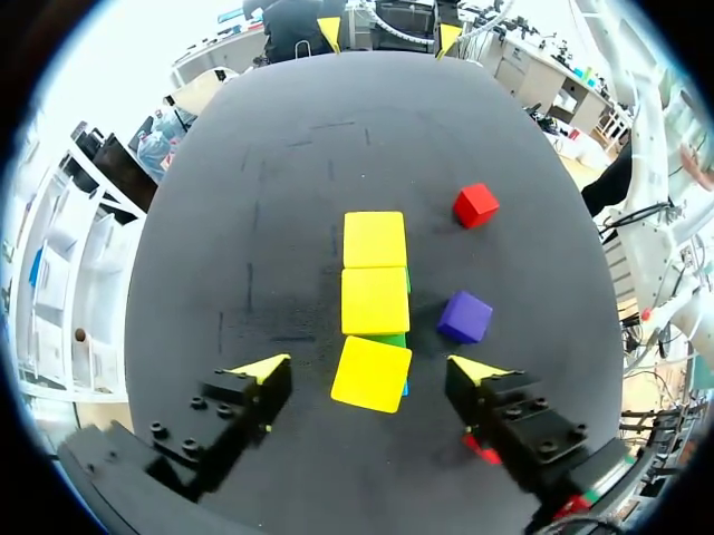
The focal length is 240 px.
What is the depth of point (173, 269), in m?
0.21
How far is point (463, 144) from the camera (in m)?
0.26
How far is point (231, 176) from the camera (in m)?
0.25
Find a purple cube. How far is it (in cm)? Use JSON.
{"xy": [464, 320], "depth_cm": 16.1}
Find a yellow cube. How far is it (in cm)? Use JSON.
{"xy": [375, 240], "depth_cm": 11.5}
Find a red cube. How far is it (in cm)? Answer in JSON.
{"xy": [476, 205], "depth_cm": 19.4}
